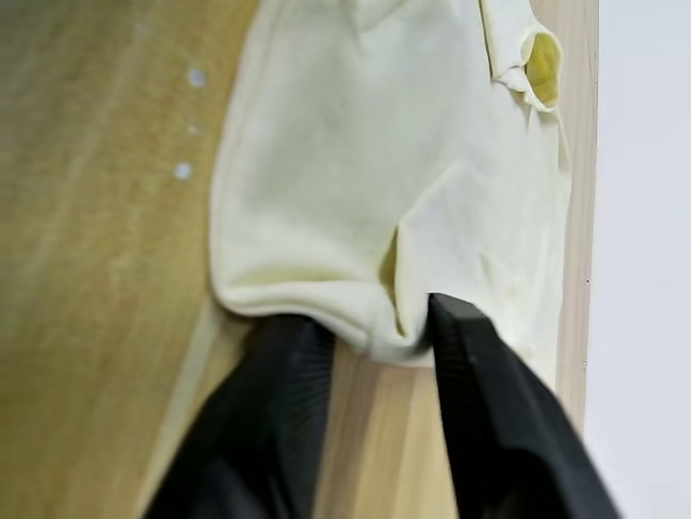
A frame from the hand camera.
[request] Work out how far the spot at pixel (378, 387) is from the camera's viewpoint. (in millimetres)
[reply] 124 millimetres
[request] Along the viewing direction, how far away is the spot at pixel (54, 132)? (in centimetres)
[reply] 7.0 centimetres
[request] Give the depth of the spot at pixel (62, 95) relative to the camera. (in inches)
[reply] 2.8 inches
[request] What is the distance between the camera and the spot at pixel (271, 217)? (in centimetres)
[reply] 7.8 centimetres
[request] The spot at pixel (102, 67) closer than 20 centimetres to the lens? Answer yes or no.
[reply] yes
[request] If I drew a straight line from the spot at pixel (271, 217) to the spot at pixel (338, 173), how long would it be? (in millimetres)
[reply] 24 millimetres
